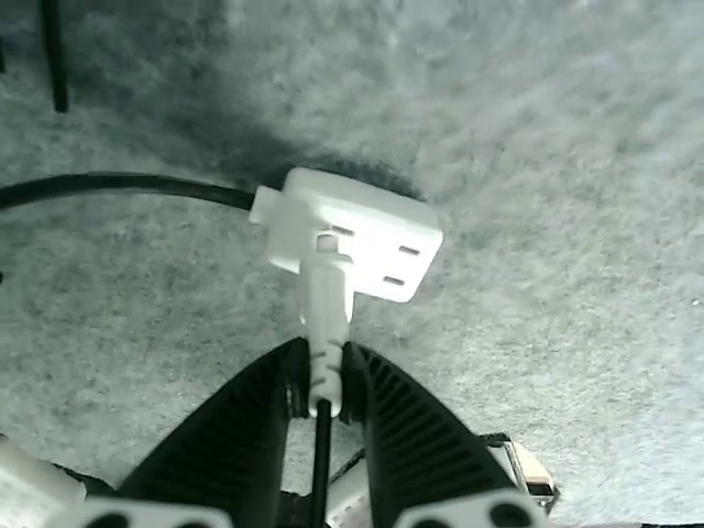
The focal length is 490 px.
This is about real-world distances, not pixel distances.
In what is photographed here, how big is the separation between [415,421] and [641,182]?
0.116 m

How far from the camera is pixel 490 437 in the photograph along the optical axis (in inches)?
9.62

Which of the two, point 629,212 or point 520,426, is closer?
point 629,212

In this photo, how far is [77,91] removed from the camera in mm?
132

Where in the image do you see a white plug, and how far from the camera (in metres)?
(323, 319), 0.126 metres

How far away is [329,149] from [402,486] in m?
0.097

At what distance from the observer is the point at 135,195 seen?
15.2 cm

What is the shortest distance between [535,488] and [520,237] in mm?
176

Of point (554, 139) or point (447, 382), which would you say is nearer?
point (554, 139)

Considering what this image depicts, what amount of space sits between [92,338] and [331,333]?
113 millimetres

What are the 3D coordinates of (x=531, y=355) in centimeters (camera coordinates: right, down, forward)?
(7.0, 3.8, 21.0)

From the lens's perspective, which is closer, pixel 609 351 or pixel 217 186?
pixel 217 186

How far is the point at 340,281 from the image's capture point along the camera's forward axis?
0.132m

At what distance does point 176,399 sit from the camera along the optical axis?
211mm

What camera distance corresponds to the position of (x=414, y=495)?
0.083 m

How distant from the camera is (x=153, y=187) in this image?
145 mm

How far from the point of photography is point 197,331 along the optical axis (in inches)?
7.43

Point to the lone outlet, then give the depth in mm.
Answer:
(367, 235), 146 mm

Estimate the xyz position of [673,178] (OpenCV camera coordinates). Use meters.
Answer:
(0.100, -0.028, 0.161)
